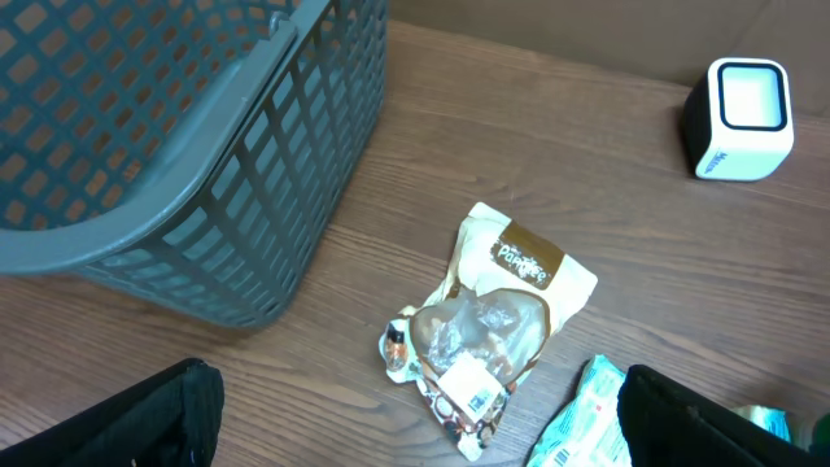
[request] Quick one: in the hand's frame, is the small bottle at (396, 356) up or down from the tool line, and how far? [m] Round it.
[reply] Move the gripper 0.20 m down.
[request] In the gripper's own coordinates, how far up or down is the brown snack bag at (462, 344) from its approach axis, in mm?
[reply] Move the gripper 190 mm down.
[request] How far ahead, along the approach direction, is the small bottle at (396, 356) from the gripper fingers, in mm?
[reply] 228 mm from the fingertips.
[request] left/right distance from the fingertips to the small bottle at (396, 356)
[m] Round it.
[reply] Should be 0.02 m to the left.
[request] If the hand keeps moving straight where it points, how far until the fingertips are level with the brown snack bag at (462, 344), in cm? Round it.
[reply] About 23 cm, forward only.
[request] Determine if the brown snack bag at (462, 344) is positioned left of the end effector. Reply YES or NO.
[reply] NO
